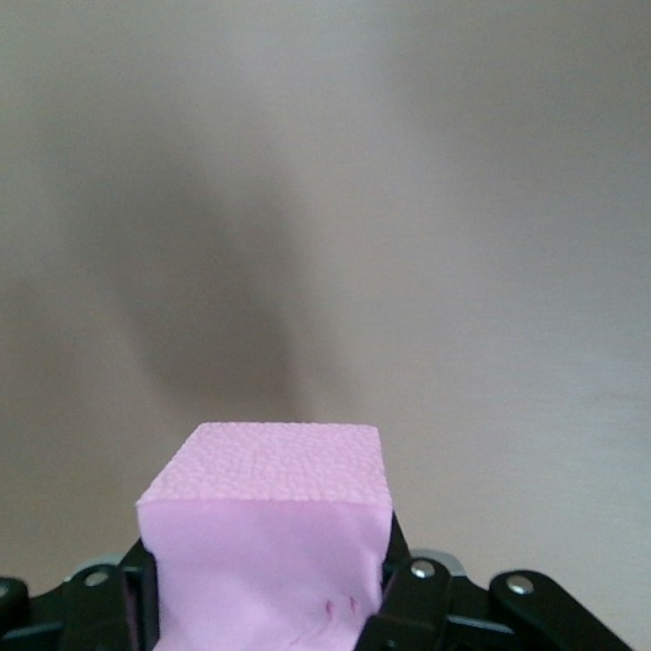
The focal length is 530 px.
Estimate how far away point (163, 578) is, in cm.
11.6
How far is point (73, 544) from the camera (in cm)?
30.8
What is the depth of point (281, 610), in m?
0.12
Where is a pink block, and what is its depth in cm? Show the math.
Pixel: (266, 516)
Endpoints: (143, 537), (388, 537)
Apparent size = 388 − 143 = 245 px
Actual size ≈ 5.4 cm
Distance = focal length × actual size ÷ apparent size = 530 × 5.4 ÷ 245 = 11.7 cm
